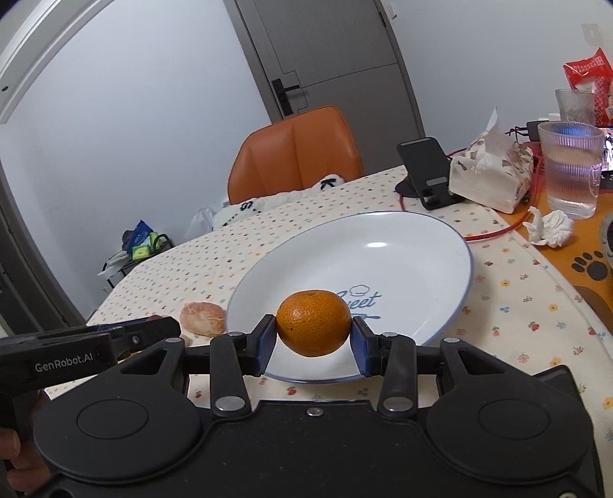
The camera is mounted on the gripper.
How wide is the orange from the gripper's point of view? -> About 35 millimeters
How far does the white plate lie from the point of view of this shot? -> About 249 millimeters
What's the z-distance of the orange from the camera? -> About 126 millimeters
